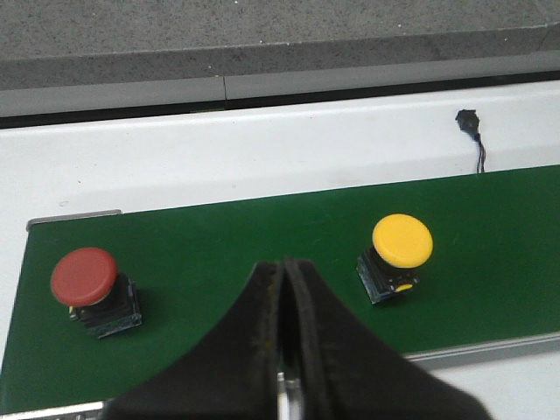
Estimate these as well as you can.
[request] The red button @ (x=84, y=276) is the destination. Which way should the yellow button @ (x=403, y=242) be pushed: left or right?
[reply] left
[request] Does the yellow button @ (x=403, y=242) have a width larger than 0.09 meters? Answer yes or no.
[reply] no
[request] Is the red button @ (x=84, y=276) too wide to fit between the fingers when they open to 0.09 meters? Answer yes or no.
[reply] no
